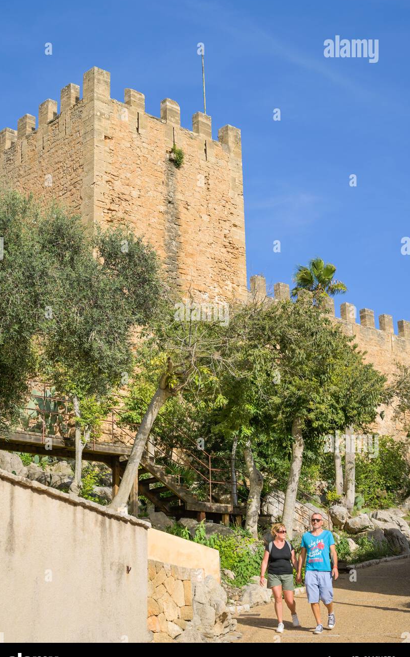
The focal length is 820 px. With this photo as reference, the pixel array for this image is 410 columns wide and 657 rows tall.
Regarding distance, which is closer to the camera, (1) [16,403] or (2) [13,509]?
(2) [13,509]

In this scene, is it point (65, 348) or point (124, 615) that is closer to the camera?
point (124, 615)

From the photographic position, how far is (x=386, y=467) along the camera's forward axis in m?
28.8

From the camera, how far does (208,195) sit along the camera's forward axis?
24697mm

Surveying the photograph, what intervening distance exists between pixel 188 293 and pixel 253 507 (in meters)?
7.25

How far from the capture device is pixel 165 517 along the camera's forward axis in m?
17.5

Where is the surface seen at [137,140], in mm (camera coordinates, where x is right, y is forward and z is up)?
(-1890, 22856, 5253)

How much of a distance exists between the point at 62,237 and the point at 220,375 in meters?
4.38

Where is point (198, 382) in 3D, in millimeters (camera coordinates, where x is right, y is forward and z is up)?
(-114, 14686, -967)

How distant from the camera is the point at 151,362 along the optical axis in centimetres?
1750

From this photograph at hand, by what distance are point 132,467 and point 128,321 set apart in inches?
98.7

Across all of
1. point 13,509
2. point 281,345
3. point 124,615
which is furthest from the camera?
point 281,345

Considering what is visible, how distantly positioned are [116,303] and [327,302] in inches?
744

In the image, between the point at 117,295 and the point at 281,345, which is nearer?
the point at 117,295

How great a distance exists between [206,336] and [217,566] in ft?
17.5

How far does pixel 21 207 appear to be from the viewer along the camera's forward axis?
43.8 ft

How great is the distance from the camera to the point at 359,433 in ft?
101

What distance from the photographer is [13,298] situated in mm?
11852

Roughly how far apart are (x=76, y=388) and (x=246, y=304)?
564 cm

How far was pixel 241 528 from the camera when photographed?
1802cm

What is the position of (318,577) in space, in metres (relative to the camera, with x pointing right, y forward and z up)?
(1.30, 9.28, -2.84)

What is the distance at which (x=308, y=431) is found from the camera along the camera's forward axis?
18208 mm

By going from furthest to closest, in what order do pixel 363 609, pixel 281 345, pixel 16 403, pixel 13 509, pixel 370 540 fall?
pixel 370 540, pixel 281 345, pixel 16 403, pixel 363 609, pixel 13 509
